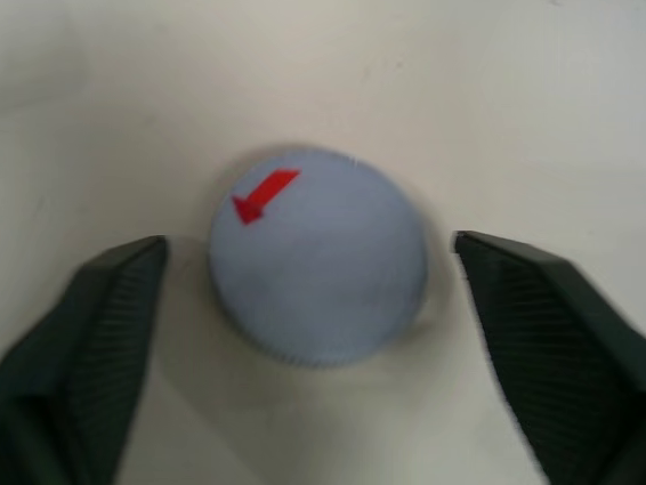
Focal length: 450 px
How wide is the lid at (316, 257), so I know how far to open the claw (centimetres)? Digits only.
Answer:
4.8
Along the viewing direction, how far away is the lid at (316, 257) (centimetres)? Digits only.
Answer:
9.4
